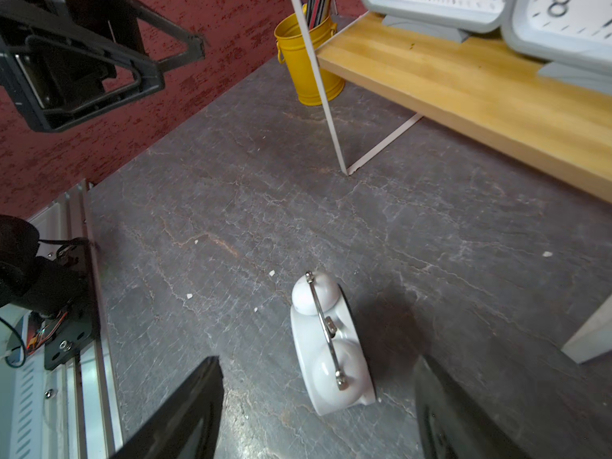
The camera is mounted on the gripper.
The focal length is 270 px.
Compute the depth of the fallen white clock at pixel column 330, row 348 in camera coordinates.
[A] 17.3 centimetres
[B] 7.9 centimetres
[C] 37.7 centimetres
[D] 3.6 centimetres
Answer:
[A] 17.3 centimetres
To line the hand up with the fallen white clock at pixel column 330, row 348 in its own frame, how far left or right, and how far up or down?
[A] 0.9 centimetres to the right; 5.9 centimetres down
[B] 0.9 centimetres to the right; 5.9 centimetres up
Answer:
[A] 0.9 centimetres to the right; 5.9 centimetres down
